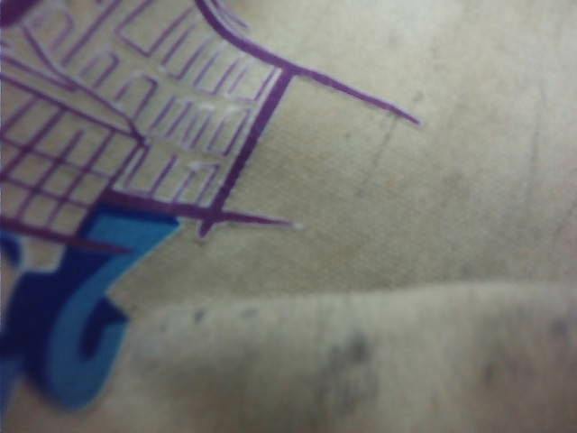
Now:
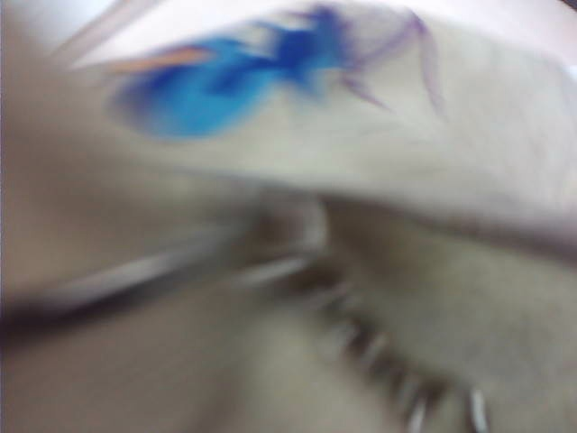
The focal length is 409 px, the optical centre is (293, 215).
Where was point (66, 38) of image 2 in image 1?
out of view
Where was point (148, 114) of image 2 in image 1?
out of view
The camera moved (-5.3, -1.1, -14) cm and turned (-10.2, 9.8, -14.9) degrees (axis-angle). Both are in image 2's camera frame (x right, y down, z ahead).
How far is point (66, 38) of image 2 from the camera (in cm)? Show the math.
Match in image 1: out of view, so can't triangulate
Depth by eye ≈ 30.0 cm
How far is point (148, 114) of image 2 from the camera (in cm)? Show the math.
Match in image 1: out of view, so can't triangulate
Depth by eye ≈ 28.5 cm
